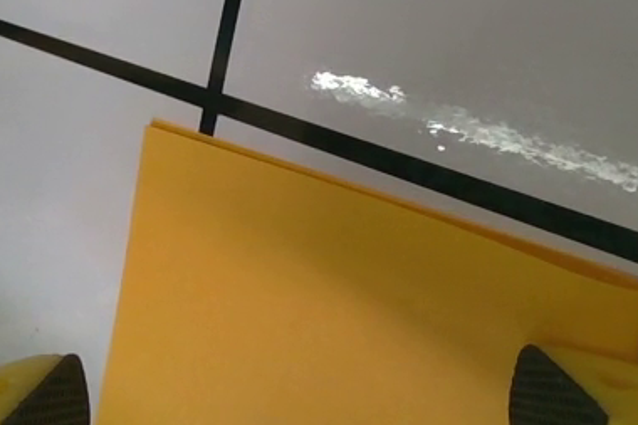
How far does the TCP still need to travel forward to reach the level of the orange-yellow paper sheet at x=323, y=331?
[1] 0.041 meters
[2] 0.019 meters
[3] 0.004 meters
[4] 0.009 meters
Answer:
[2] 0.019 meters
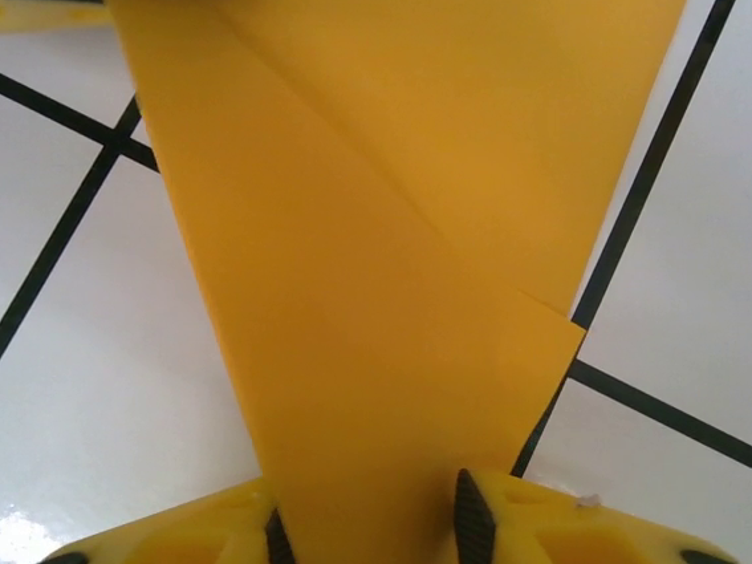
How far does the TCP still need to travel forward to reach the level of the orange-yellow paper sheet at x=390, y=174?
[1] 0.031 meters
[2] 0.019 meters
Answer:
[1] 0.031 meters
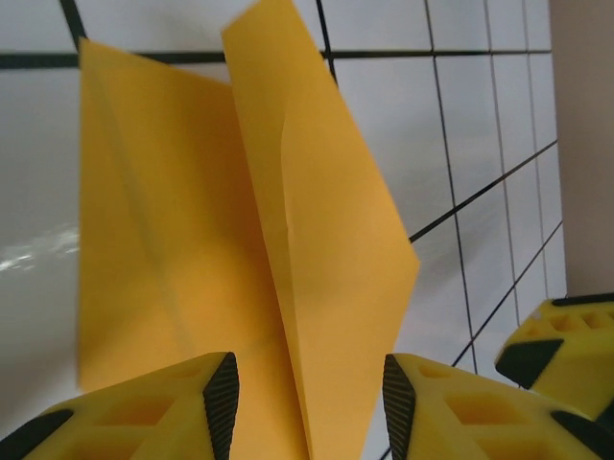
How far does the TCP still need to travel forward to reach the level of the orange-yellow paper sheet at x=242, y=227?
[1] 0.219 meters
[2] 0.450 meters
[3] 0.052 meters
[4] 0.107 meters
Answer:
[3] 0.052 meters
